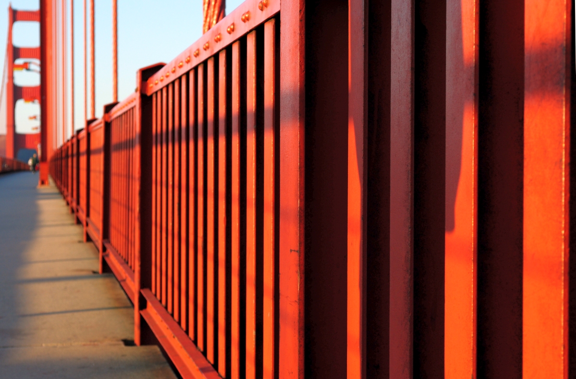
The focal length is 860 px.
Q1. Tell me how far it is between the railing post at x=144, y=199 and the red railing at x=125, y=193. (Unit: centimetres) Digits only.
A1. 69

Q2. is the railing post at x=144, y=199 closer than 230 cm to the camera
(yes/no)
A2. no

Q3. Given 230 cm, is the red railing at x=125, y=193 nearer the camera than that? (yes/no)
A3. no

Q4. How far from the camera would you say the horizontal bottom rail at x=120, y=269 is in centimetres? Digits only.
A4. 475

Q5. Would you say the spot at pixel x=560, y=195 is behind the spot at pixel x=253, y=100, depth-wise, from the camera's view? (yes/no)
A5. no

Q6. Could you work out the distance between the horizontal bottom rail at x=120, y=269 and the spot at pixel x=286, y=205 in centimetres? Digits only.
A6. 212

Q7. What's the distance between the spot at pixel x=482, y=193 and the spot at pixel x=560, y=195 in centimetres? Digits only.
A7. 22

